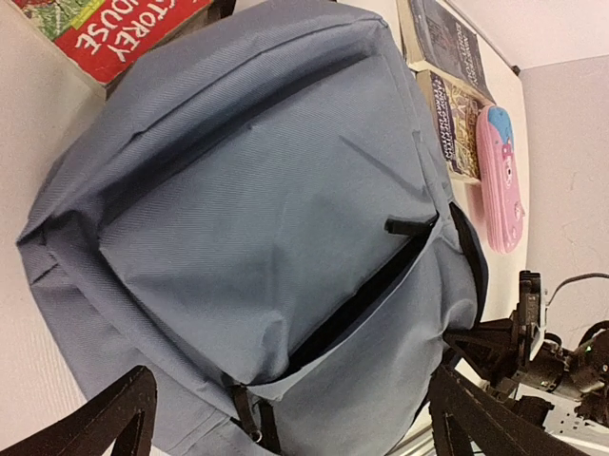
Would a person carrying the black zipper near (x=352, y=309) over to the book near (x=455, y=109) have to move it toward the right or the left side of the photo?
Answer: right
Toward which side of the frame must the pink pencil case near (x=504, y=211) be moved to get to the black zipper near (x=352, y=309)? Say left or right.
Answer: left
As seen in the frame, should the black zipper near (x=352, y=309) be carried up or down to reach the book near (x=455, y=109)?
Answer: up
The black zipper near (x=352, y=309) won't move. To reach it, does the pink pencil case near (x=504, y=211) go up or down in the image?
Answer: down
